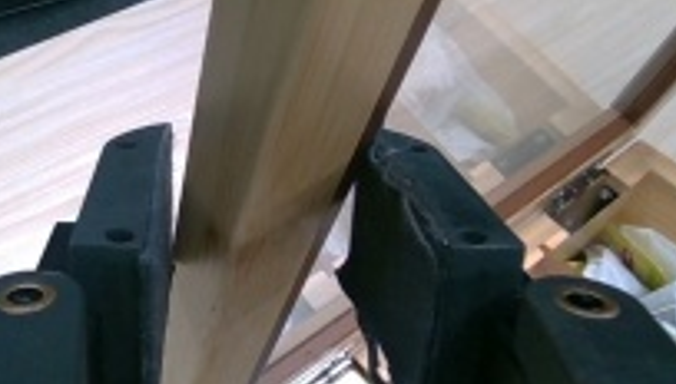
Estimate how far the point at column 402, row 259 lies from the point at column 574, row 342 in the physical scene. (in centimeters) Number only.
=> 2.5
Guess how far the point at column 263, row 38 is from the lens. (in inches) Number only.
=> 3.1
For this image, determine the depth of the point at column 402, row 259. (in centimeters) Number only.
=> 9.0
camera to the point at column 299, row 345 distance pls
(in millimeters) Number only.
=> 204
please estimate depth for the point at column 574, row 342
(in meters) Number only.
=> 0.070
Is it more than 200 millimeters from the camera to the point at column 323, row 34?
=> No
